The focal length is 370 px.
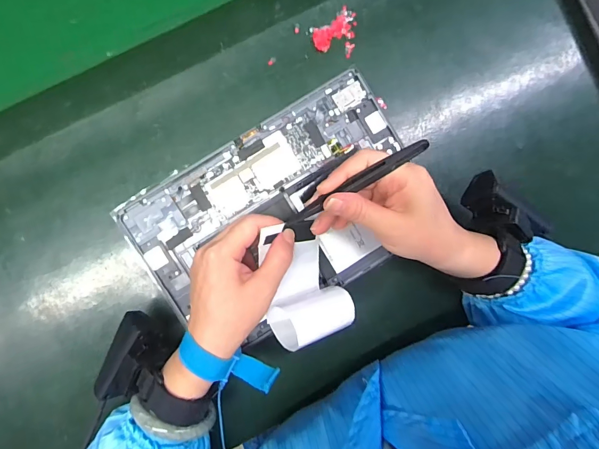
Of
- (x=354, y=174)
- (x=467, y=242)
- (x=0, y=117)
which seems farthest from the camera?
(x=0, y=117)

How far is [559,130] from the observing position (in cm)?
39.5

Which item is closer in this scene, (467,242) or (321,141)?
(467,242)

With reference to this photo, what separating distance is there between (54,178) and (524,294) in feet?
1.38

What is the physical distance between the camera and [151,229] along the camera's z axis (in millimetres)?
319

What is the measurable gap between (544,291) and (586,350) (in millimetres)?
82

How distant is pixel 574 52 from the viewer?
1.318ft

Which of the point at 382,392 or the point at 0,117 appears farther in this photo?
the point at 0,117

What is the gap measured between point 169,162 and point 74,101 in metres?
0.10

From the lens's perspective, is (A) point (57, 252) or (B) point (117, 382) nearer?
(B) point (117, 382)

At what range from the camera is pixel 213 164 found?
1.076 ft

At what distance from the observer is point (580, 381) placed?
22.5 centimetres

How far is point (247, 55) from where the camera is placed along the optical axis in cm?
35.4

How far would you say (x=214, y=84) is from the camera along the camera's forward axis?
35.1 cm

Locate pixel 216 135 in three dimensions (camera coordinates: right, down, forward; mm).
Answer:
(-82, -87, 356)

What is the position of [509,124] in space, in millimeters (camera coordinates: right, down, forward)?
(209, -101, 390)

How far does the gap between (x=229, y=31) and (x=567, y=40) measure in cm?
34.0

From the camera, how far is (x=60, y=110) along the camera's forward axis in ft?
1.07

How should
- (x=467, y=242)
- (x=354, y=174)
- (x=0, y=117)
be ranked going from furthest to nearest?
1. (x=0, y=117)
2. (x=467, y=242)
3. (x=354, y=174)

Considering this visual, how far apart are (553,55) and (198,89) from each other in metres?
0.36

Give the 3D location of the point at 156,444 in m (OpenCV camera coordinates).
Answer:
(-0.110, 0.168, 0.272)

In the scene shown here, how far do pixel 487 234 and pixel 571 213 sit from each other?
0.15m

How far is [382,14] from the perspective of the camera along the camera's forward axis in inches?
14.67
